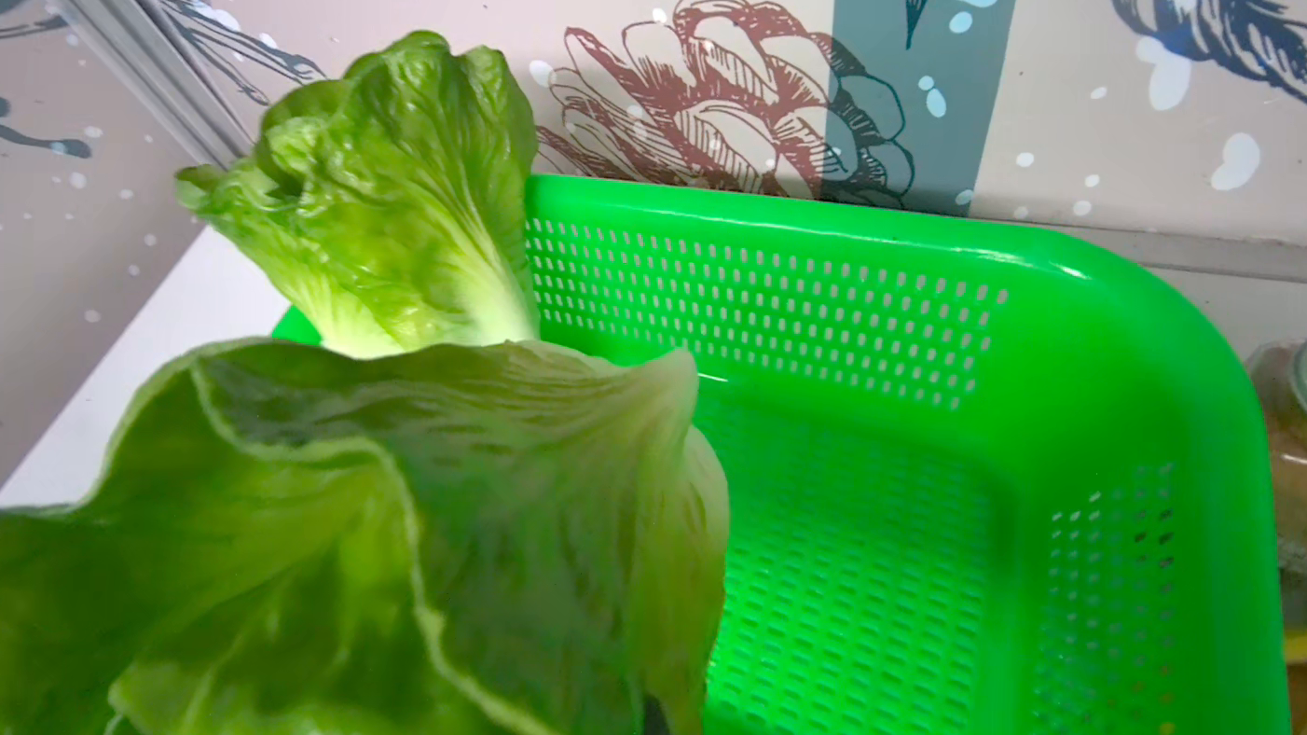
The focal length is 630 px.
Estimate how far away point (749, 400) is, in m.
0.332
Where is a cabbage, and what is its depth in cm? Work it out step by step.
Pixel: (373, 201)
Edge pixels: (199, 215), (525, 180)
Apparent size = √((525 - 199)² + (215 - 180)²) = 328 px
True size ≈ 13.5 cm
Distance from the camera = focal length × true size / apparent size = 630 × 13.5 / 328 = 25.9 cm
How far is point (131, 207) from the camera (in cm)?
55.7
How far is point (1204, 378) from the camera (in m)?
0.194
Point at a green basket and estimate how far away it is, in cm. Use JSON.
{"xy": [1001, 711], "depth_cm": 24.0}
